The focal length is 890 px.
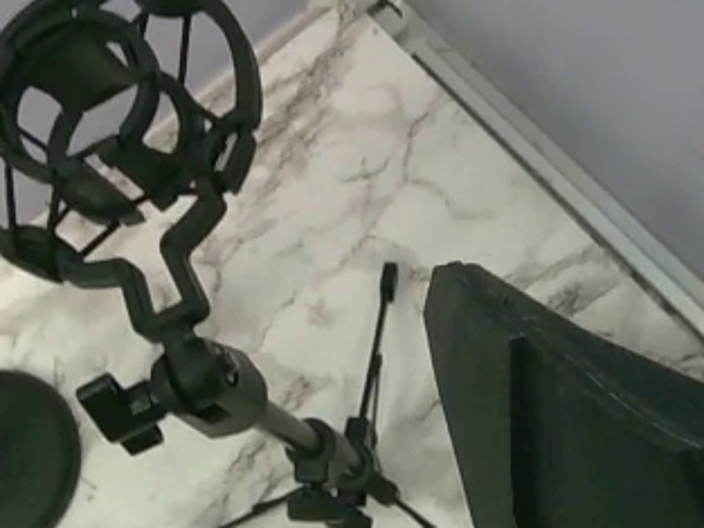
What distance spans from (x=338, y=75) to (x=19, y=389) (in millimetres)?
275

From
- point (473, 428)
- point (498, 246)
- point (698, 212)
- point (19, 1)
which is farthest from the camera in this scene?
point (498, 246)

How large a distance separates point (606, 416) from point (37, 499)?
18.41 inches

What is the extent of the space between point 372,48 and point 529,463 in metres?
0.480

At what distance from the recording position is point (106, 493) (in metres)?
0.501

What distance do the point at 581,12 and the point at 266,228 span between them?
0.217m

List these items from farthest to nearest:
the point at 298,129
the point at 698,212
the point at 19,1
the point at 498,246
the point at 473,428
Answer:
1. the point at 298,129
2. the point at 498,246
3. the point at 698,212
4. the point at 19,1
5. the point at 473,428

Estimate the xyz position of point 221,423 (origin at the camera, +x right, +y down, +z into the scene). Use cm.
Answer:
(-3.3, 4.0, 22.5)

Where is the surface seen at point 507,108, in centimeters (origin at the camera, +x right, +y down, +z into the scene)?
(9.2, -9.4, 54.4)

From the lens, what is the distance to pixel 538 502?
0.346 ft

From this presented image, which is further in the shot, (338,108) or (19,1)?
(338,108)

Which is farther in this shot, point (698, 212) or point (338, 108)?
point (338, 108)

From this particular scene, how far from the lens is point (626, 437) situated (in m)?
0.083

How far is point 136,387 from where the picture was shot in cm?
21.0

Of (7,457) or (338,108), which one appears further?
(338,108)

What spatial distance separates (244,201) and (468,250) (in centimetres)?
13.8

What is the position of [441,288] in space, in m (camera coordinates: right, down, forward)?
(0.014, 0.004, 0.145)

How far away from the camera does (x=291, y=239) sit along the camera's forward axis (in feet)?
1.740

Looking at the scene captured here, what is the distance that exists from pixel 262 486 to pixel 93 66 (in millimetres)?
297

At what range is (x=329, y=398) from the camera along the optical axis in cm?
49.9

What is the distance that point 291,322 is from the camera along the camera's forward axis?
515 millimetres

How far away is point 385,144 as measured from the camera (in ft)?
1.766

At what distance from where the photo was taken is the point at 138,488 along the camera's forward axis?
1.640 feet
